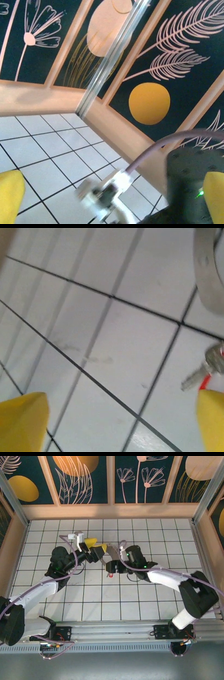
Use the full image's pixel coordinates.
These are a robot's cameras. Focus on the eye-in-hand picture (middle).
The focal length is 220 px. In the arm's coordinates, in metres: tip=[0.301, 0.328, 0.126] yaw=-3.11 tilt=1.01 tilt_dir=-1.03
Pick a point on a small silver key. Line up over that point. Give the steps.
Small silver key: at (209, 365)
Where the gripper would land: (208, 402)
Gap right in the image: about 0.006 m
Gap up in the image: about 0.030 m
Image right, in the arm's axes = (cos(yaw), sin(yaw)) = (cos(-3.11), sin(-3.11)) = (-1.000, -0.032)
Image up, in the arm's axes = (-sin(yaw), cos(yaw)) = (0.032, -1.000)
Move = gap right * image right + gap up * image up = 0.006 * (-1.000, -0.032) + 0.030 * (0.032, -1.000) = (-0.005, -0.030) m
New position = tip + move = (0.301, 0.328) + (-0.005, -0.030) = (0.296, 0.298) m
Distance to move = sqrt((-0.005)^2 + (-0.030)^2) = 0.030 m
Lined up to begin with (within 0.02 m)? 0.030 >= 0.02, so no
